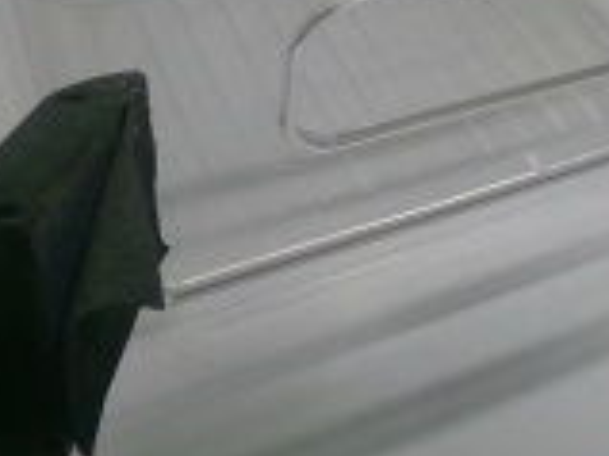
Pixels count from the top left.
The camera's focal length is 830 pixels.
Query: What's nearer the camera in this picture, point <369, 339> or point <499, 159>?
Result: Point <369, 339>
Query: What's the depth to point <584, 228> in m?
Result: 0.179 meters
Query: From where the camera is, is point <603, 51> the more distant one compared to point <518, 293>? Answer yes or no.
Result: Yes
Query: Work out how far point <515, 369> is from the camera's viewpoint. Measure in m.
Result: 0.158 meters
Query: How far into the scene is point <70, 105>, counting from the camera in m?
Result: 0.098 meters
